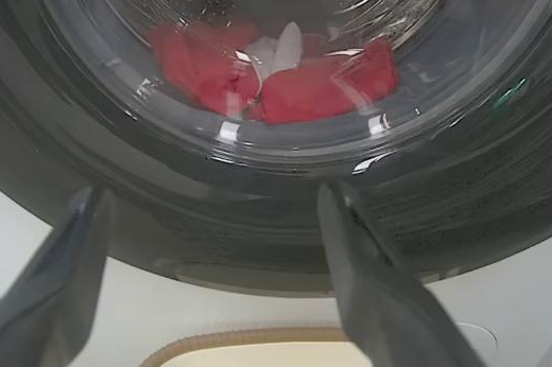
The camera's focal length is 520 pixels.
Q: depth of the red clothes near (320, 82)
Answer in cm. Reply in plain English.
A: In this image, the depth of the red clothes near (320, 82) is roughly 38.6 cm.
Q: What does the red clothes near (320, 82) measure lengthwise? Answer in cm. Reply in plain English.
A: End to end, the red clothes near (320, 82) spans about 10.5 cm.
